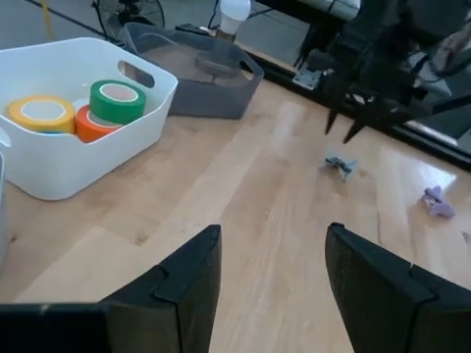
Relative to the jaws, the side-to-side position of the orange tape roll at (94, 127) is 16.7 centimetres left.
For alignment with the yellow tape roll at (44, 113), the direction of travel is left.
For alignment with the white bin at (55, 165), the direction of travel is left.
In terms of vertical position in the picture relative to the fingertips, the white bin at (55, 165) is further up.
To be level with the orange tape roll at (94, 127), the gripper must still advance 23.6 centimetres.
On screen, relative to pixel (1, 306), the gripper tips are higher.
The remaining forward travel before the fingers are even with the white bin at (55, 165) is 15.2 centimetres.
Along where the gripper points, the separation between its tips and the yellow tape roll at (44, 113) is 23.7 centimetres.
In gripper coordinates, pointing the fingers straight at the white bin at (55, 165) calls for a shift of 16.5 centimetres left and 2.2 centimetres down.
